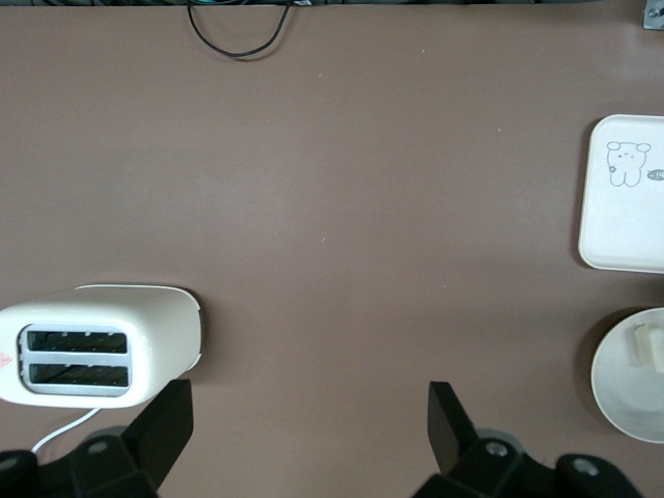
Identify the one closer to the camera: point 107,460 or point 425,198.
Point 107,460.

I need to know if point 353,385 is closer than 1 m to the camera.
Yes.

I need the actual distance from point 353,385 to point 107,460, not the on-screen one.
Approx. 0.551 m.

